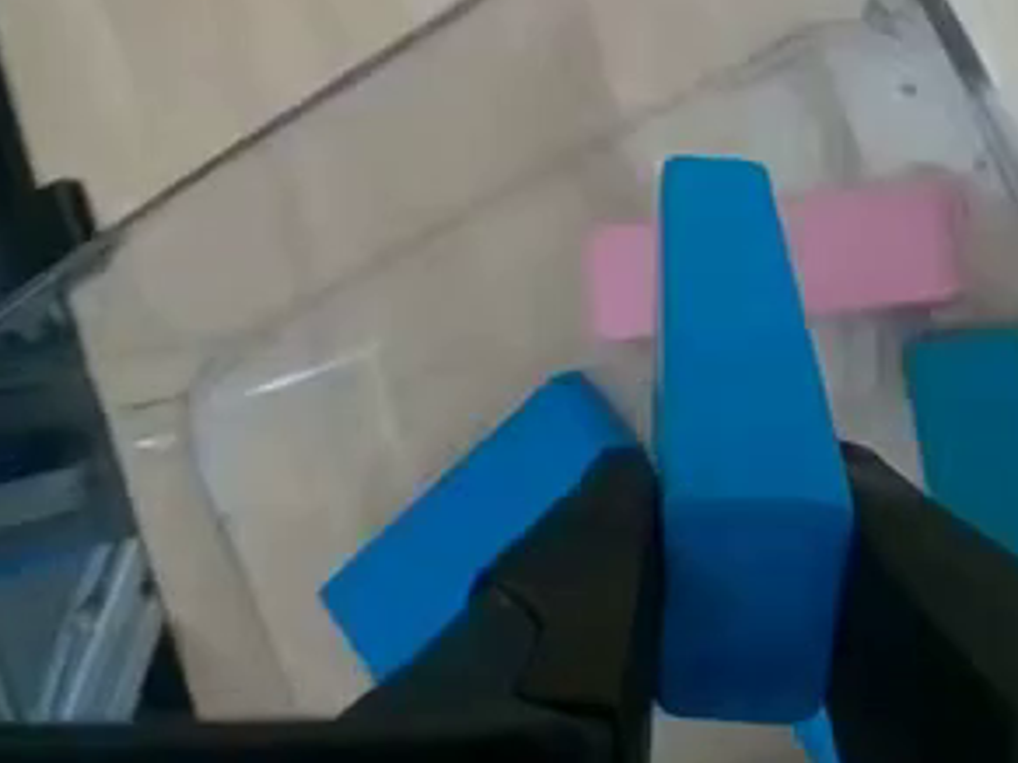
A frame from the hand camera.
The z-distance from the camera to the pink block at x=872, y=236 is twenty-two centimetres.
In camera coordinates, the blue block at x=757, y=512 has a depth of nine centimetres.
